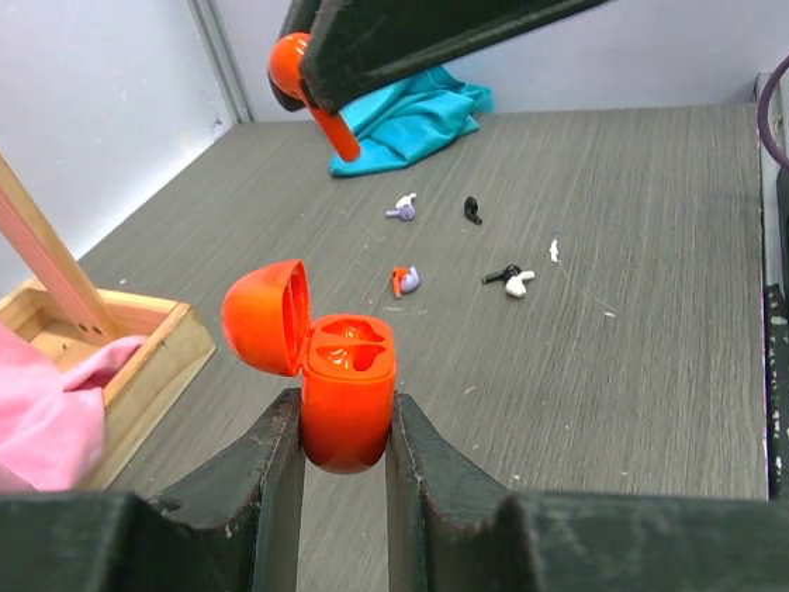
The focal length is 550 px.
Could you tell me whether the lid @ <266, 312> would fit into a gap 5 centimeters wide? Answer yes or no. Yes
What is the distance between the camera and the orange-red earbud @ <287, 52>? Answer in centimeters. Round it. 13 centimeters
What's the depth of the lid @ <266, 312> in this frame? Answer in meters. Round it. 0.11 meters
